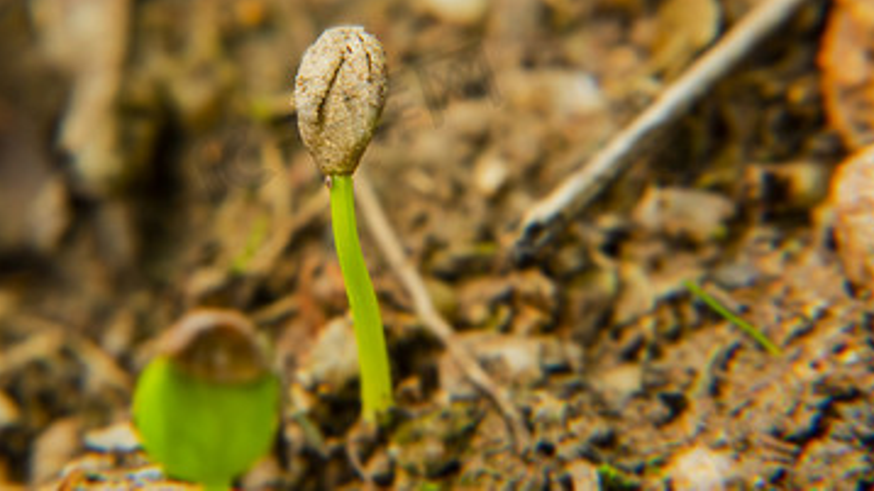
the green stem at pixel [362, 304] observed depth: 0.078 metres
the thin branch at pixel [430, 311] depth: 0.087 metres
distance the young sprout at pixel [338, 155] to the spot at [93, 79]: 0.039 metres
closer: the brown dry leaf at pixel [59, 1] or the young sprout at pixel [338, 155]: the young sprout
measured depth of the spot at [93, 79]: 0.107 metres
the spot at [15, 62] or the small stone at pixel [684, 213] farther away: the spot at [15, 62]
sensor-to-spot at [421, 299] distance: 0.088 metres
